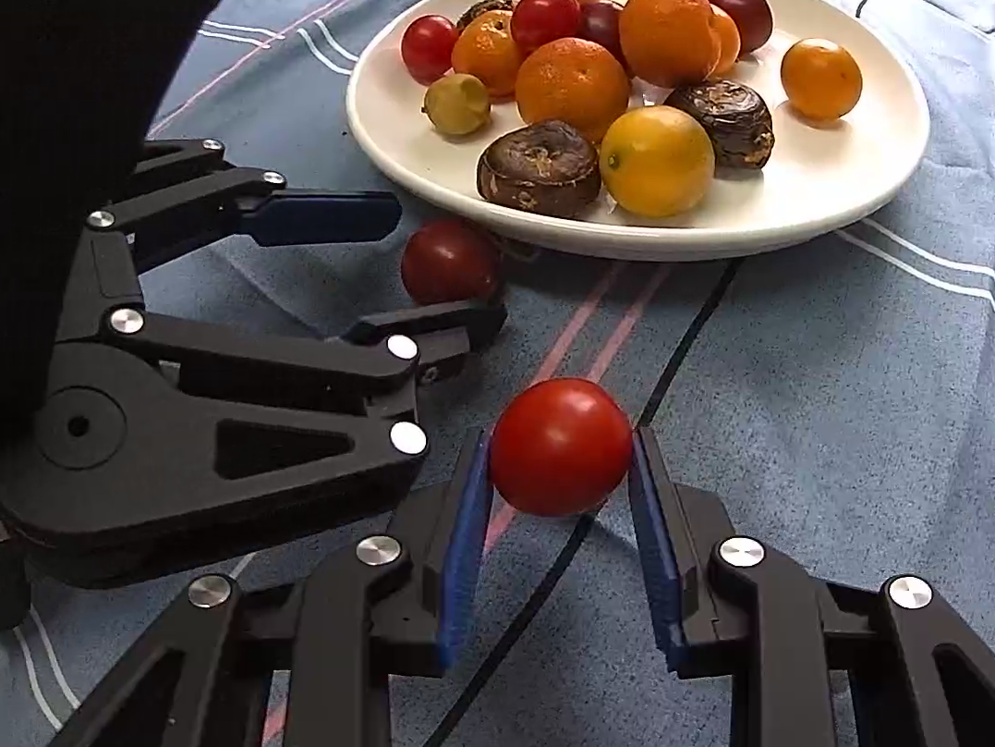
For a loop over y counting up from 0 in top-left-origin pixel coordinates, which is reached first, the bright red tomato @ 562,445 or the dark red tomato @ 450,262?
the dark red tomato
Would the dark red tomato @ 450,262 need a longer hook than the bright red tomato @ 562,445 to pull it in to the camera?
yes
